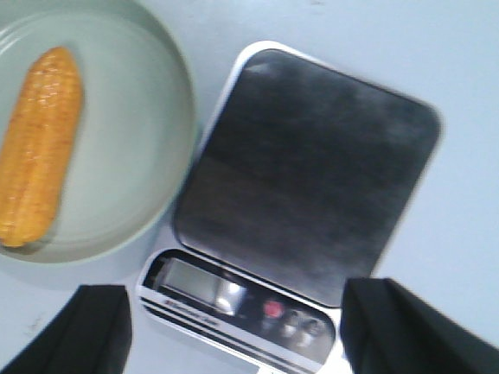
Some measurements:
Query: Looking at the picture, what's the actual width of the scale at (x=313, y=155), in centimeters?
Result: 13.4 cm
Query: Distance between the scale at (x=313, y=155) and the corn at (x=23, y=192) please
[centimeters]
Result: 19.1 cm
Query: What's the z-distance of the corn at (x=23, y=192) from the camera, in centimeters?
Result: 28.2 cm
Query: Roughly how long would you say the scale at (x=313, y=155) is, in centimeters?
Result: 20.1 cm
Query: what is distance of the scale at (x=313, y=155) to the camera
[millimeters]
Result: 277 mm
